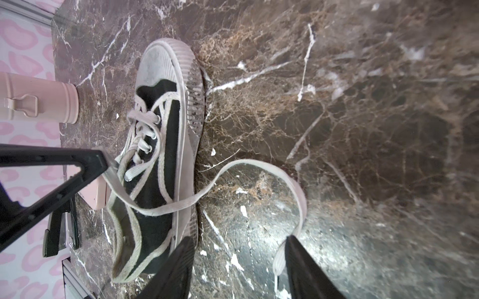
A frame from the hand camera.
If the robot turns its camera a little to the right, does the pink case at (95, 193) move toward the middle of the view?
no
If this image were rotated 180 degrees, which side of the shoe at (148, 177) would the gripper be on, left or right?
left
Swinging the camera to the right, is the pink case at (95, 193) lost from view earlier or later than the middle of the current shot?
earlier
